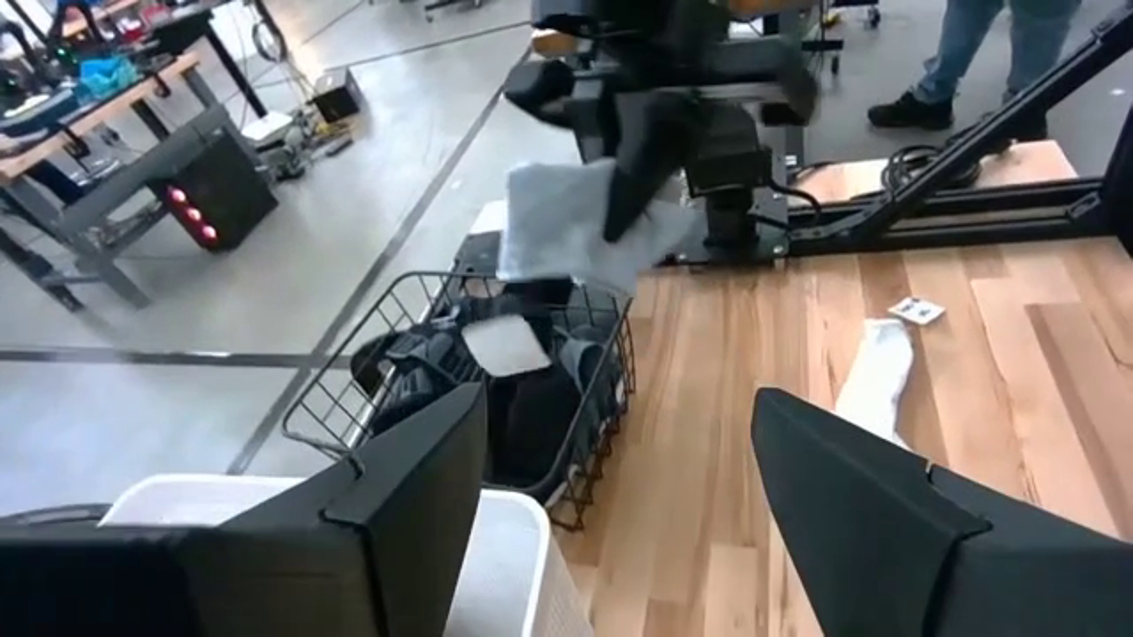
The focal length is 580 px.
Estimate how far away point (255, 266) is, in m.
3.038
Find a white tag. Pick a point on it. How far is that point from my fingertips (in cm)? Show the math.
Where the fingertips would meet: at (623, 423), depth ≈ 11.0 cm
White tag: at (501, 342), depth ≈ 50.1 cm
Forward = object depth - fingertip depth = 50.1 - 11.0 = 39.1 cm
Right of the fingertips ≈ -6.9 cm
Down from the fingertips ≈ -0.2 cm
Straight-line distance = √(forward² + right² + down²) = √(39.1² + (-6.9)² + (-0.2)²) = 39.7 cm
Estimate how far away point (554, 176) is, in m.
0.302
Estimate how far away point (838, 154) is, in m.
2.313
